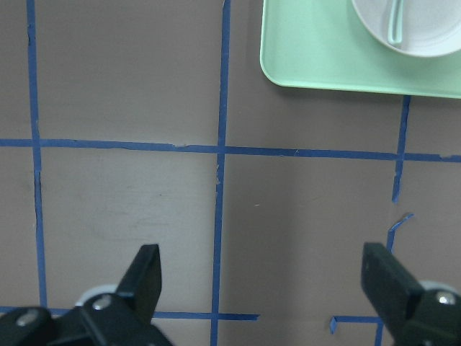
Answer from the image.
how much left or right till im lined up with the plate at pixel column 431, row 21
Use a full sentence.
Taken left-right from the claw, the plate at pixel column 431, row 21 is located 22.8 cm to the right.
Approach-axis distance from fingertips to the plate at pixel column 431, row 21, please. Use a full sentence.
Projected onto the approach axis, the distance from the fingertips to the plate at pixel column 431, row 21 comes to 31.2 cm.
